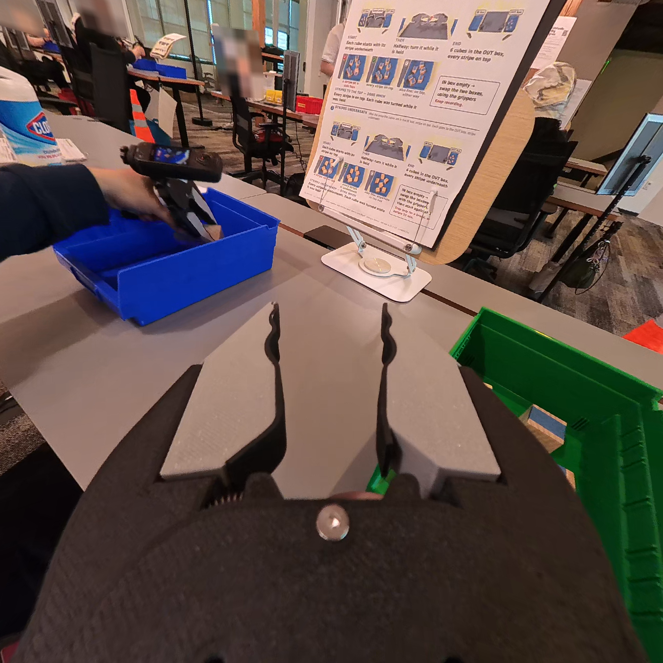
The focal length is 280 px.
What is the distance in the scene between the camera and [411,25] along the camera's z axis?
1.302 feet

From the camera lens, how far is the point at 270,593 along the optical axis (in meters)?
0.042

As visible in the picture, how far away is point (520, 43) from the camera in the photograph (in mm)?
338

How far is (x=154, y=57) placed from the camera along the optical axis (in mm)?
3639

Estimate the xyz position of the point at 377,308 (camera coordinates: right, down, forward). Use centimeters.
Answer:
(8.9, -4.5, 53.3)

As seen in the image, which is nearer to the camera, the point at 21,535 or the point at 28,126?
the point at 21,535

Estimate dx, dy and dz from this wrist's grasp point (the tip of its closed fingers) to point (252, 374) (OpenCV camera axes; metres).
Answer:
(-0.025, 0.028, -0.065)

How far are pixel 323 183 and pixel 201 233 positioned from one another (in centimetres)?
24.1

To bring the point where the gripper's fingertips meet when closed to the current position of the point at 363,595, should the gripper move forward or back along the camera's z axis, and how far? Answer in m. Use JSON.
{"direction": "back", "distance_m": 0.111}

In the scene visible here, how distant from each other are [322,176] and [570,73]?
1.856 meters

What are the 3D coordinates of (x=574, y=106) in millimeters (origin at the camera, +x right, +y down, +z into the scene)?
(2324, -2155, 2661)

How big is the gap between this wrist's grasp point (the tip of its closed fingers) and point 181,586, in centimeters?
12.5

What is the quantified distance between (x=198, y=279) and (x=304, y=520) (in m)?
0.455

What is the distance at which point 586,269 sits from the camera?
5.888ft

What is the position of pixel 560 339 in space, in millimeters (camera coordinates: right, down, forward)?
(448, 15, 543)

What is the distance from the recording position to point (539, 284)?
7.200ft

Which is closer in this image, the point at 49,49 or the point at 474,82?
the point at 474,82

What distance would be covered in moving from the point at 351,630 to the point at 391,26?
624 mm

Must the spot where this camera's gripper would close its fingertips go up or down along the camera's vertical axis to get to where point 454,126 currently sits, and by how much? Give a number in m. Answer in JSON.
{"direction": "up", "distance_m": 0.276}

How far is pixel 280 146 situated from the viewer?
9.089 ft

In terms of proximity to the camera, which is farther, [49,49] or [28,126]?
[49,49]

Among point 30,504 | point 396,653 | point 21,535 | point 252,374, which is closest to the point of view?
point 396,653

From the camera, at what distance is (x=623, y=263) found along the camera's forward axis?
3105 millimetres

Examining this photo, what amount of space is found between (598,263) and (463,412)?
2423 millimetres

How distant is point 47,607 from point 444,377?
0.095 metres

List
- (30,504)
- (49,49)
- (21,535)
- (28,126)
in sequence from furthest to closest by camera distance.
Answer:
(49,49), (28,126), (30,504), (21,535)

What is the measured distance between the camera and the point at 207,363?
9.2 cm
